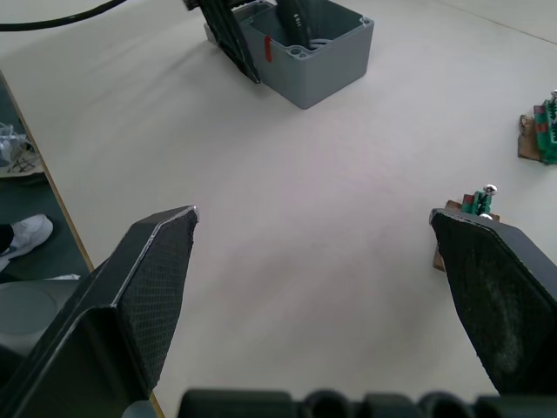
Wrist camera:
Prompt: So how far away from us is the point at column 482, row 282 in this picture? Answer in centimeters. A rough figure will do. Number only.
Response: 7

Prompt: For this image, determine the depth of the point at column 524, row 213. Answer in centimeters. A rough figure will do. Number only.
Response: 18

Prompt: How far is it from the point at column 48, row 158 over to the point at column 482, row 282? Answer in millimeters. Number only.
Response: 279

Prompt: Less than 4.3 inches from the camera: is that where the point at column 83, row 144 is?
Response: No

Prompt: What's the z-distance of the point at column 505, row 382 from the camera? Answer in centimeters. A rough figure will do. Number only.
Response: 7

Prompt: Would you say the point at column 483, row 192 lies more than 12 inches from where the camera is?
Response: No

